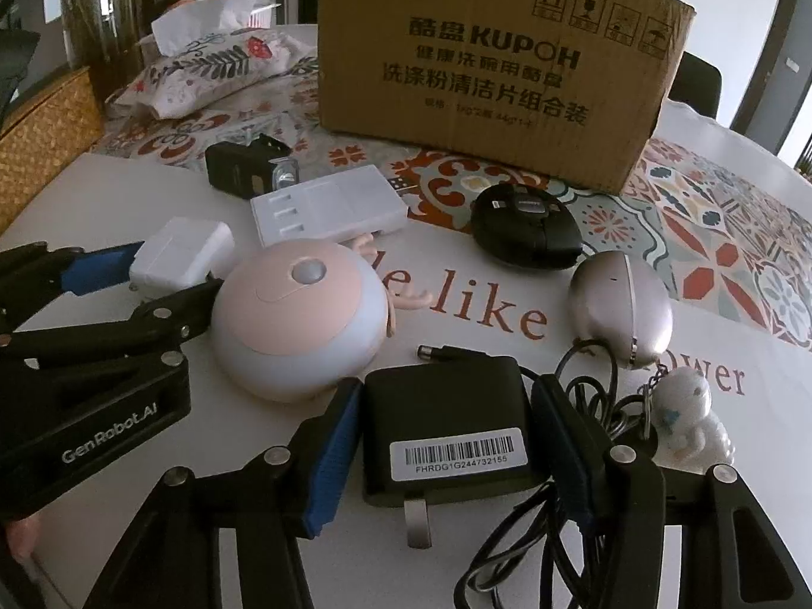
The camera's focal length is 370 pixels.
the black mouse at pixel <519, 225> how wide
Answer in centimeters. Looks like 5.6 centimeters.
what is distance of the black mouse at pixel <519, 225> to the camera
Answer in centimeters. Around 16.9 centimeters.
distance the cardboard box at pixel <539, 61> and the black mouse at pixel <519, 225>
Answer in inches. 4.1 inches
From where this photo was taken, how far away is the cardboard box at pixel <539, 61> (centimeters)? The cardboard box at pixel <539, 61> sits about 17.9 centimeters away.
